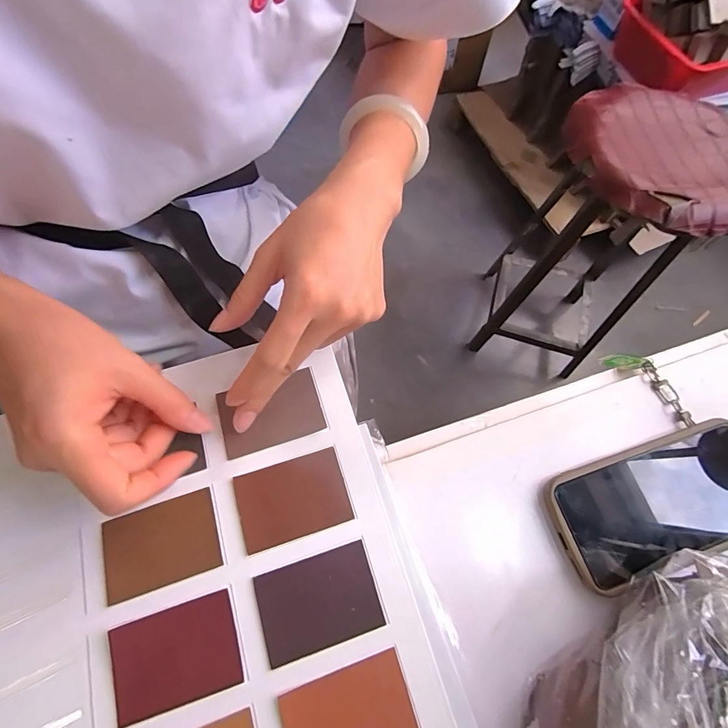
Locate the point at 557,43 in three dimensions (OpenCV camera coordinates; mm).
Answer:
(583, -966, 1204)

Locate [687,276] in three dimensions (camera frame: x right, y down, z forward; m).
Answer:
(1.144, -0.310, 1.412)

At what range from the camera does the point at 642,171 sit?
650 millimetres

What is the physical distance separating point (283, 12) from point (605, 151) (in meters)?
0.664

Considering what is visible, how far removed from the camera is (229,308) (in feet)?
0.833

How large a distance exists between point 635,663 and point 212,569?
0.231m

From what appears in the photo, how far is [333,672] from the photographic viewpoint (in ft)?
0.733

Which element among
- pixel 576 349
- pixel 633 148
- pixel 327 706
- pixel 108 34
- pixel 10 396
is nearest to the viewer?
pixel 108 34

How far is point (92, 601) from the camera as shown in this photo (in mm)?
234

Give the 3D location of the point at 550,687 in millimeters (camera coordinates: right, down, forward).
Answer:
(111, 193, 239)

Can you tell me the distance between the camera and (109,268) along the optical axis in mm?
275

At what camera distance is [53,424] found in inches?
7.38

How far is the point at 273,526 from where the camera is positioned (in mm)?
250

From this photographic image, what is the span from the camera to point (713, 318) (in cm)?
119.7

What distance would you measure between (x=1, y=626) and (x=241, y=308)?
0.743ft

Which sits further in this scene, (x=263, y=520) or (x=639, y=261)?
(x=639, y=261)

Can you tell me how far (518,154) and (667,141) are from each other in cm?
75.7

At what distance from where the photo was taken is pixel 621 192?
0.641 metres

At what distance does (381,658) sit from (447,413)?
0.867 metres

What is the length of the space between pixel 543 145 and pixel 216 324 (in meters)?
1.471

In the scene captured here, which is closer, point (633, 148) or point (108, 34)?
point (108, 34)

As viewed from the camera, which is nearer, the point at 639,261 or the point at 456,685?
the point at 456,685

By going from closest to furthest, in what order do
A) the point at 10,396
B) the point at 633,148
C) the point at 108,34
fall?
the point at 108,34 < the point at 10,396 < the point at 633,148
